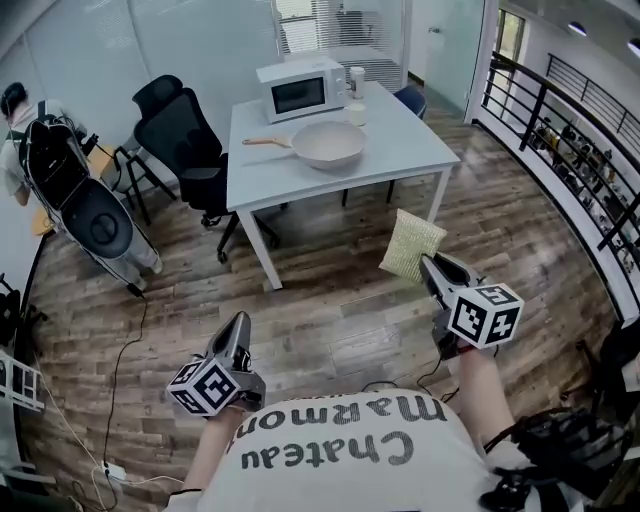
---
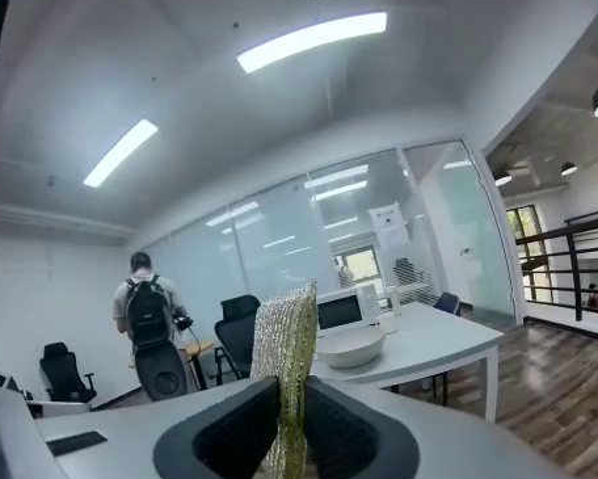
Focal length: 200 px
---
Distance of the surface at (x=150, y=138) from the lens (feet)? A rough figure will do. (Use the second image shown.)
7 ft
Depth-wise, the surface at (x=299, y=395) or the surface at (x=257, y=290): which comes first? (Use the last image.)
The surface at (x=299, y=395)
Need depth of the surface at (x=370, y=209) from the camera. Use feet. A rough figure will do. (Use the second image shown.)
7 ft
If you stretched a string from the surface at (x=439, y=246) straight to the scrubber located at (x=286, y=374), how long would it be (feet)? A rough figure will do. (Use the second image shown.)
8 ft
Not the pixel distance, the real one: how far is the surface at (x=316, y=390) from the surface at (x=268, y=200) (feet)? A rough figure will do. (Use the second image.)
8 ft
